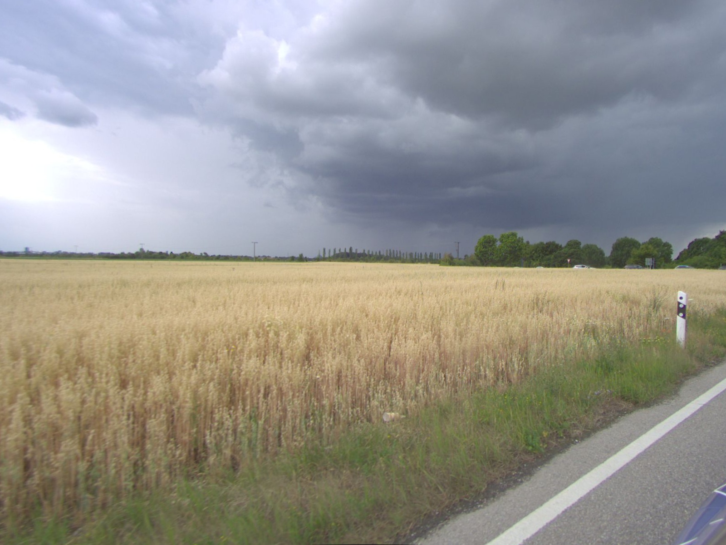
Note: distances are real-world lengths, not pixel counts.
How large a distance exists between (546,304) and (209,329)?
6598 mm

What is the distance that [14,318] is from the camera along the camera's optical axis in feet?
16.1

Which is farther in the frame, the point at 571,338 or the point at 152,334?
the point at 571,338

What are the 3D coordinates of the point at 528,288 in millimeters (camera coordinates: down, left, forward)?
(361, -3930, 10654)

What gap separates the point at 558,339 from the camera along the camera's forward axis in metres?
7.01

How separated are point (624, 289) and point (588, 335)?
5.09 metres

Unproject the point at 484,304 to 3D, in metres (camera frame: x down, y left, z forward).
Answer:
(0.59, -2.37, 8.74)

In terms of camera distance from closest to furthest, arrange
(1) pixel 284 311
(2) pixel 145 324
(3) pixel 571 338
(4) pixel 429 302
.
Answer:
(2) pixel 145 324 → (1) pixel 284 311 → (3) pixel 571 338 → (4) pixel 429 302

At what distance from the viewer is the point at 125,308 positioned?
19.5ft

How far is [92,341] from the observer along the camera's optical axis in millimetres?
3991

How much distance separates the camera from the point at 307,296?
7.55 m

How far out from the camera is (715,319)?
36.3ft

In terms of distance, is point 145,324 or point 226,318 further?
point 226,318

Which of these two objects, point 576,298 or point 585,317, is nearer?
point 585,317

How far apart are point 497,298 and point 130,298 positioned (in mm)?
6546

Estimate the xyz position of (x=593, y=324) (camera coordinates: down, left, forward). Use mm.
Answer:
(950, -4425, 8609)

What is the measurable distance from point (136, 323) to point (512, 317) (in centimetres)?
533

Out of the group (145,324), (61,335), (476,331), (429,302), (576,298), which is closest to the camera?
(61,335)

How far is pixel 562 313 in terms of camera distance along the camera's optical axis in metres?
9.09

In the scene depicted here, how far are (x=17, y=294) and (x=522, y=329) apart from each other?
8004 mm

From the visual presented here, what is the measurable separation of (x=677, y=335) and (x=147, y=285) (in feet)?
35.3

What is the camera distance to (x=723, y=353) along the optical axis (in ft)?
24.9

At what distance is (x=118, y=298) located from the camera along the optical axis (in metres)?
6.77
